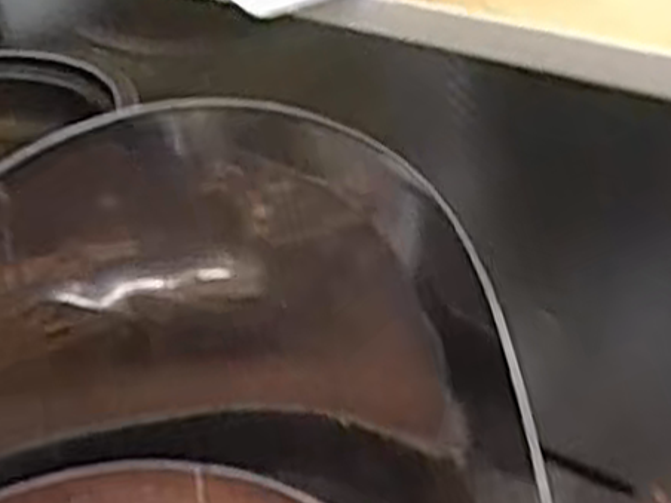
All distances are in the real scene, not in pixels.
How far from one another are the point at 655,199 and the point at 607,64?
0.411 meters

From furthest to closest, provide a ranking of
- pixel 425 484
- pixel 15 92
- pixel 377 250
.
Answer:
pixel 15 92, pixel 377 250, pixel 425 484

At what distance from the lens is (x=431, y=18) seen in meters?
0.537

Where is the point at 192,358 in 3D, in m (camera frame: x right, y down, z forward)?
(-0.109, 0.081, 0.908)

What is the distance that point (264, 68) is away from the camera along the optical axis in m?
0.978

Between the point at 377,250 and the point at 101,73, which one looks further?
the point at 101,73

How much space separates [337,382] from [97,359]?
19.1 centimetres

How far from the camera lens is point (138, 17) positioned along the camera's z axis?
2.984 feet

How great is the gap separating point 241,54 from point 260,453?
0.316 m

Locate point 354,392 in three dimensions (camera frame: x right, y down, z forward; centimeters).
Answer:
(1.3, 9.9, 84.1)

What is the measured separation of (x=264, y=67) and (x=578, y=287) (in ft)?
1.011

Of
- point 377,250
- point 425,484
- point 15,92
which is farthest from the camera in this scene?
point 15,92

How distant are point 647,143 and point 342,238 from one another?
0.754ft

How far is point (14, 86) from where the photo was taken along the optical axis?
3.123 ft

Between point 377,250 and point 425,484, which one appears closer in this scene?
point 425,484

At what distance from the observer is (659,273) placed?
0.896 meters

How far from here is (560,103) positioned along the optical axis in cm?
84.9

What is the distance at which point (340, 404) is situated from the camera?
84.8 centimetres

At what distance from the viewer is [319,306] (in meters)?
0.876

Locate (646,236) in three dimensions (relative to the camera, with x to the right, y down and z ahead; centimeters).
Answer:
(23.0, -1.1, 89.1)

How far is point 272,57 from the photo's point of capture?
0.954 m

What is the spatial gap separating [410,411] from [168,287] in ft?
0.719
